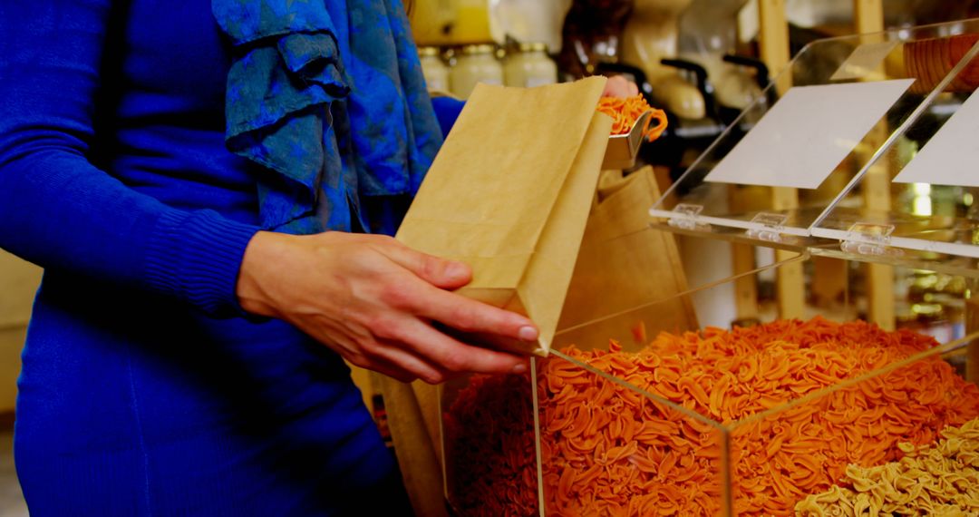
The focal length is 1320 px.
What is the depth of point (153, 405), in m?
0.98
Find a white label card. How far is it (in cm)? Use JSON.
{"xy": [808, 134], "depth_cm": 120.5}
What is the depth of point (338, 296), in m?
0.81
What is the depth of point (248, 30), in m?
0.96
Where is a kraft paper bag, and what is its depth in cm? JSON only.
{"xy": [514, 197], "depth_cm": 87.4}
